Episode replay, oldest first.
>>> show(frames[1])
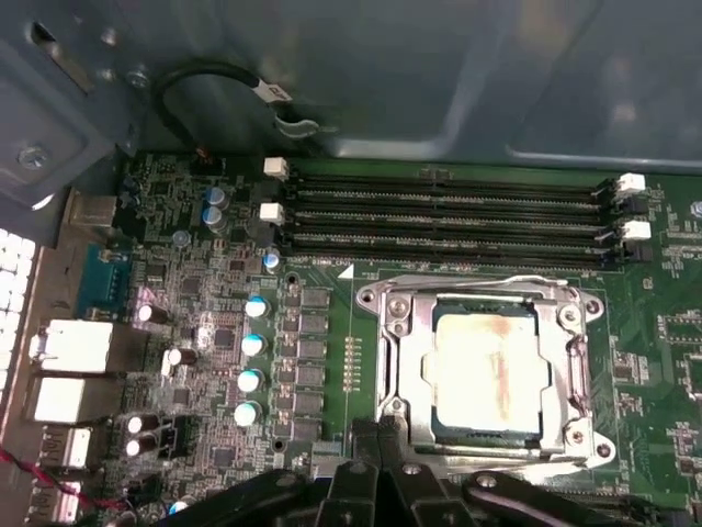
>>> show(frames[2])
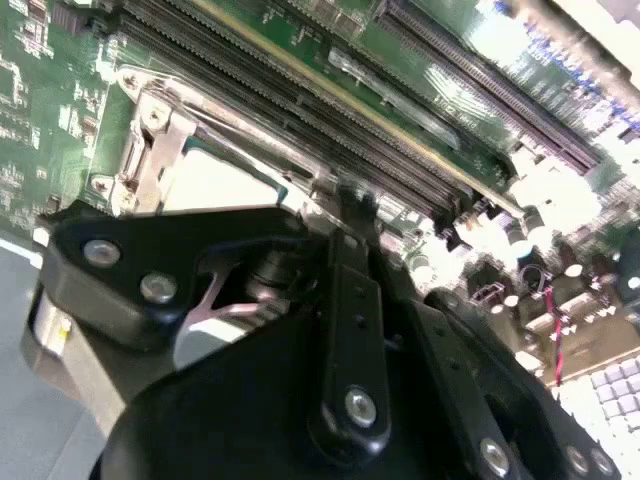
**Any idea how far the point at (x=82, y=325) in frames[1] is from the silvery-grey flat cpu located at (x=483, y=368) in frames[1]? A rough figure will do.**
About 6 in

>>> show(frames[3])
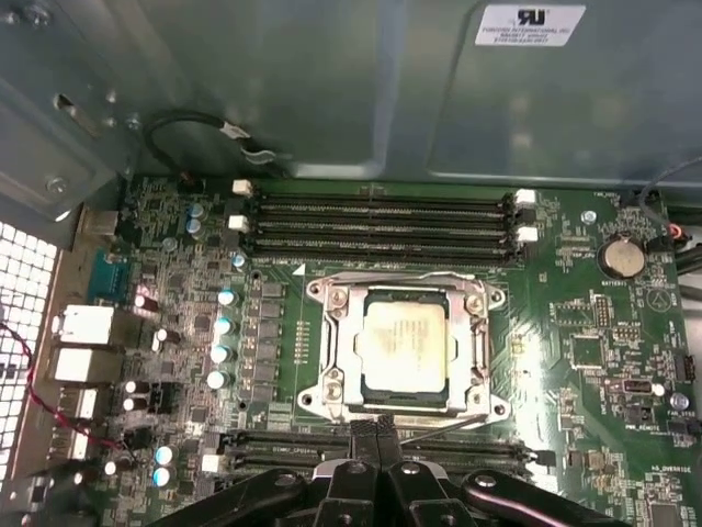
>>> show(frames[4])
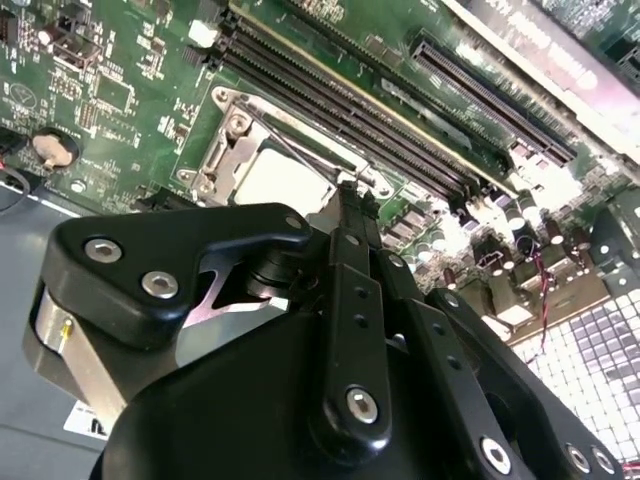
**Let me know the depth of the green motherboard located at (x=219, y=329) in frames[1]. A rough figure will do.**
About 7 in

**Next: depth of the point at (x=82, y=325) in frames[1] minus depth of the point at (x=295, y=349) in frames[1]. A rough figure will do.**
About -1 in

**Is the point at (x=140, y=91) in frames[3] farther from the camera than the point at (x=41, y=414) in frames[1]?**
Yep

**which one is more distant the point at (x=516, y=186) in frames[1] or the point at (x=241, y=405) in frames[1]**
The point at (x=516, y=186) in frames[1]

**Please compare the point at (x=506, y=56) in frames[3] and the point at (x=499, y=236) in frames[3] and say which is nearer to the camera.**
The point at (x=506, y=56) in frames[3]

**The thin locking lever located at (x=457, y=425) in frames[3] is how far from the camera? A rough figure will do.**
About 8 in

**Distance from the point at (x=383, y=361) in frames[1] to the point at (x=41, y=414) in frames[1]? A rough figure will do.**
About 5 in

